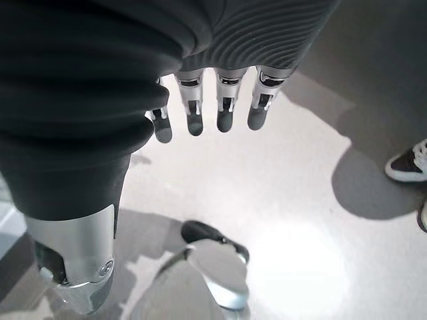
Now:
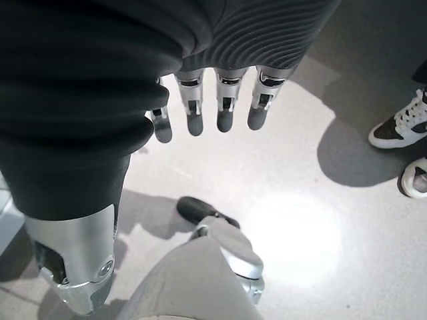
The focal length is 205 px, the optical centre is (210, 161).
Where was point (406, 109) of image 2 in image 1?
[425, 142]
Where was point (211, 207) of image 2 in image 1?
[217, 232]
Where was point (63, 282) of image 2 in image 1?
on the gripper
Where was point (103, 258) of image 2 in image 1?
on the gripper
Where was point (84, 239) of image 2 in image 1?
on the gripper
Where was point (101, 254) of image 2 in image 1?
on the gripper
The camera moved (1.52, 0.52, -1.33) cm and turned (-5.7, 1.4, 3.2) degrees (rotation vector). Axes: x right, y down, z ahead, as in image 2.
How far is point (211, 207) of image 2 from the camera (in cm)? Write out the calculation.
Same point in image 1: (217, 232)
Lens distortion: small
With the camera's turn undone = (217, 232) rotated by (5.7, -1.4, -3.2) degrees = (215, 209)
Disparity in x = 215 - 211 = 4 px, too small to triangulate
Estimated depth ≈ 61.8 cm
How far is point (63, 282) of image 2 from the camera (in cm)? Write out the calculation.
Same point in image 1: it moves with the camera, so can't triangulate
Estimated depth ≈ 6.7 cm
